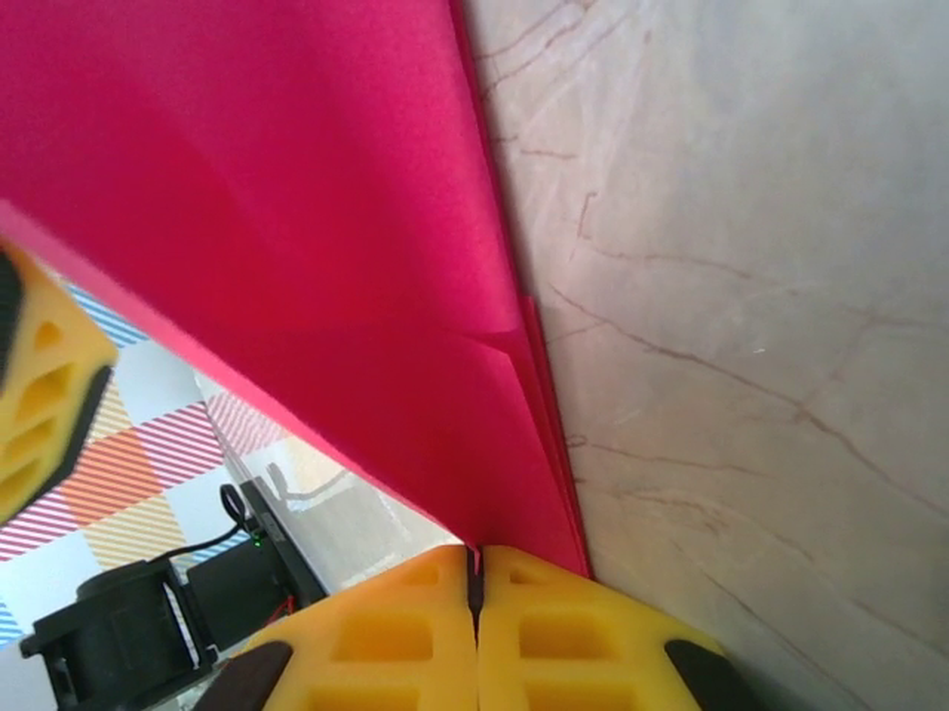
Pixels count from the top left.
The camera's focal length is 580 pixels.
Wrist-cam up/down from the gripper's centerline toward the folded pink paper at x=297, y=222 ... Up.
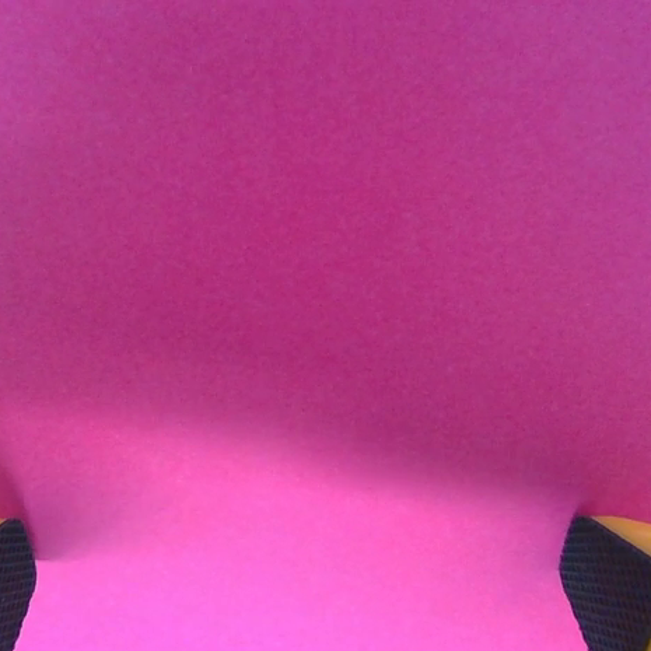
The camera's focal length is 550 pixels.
Wrist-cam up/down from the gripper's centerline toward the paper at x=296, y=280 ... Up.
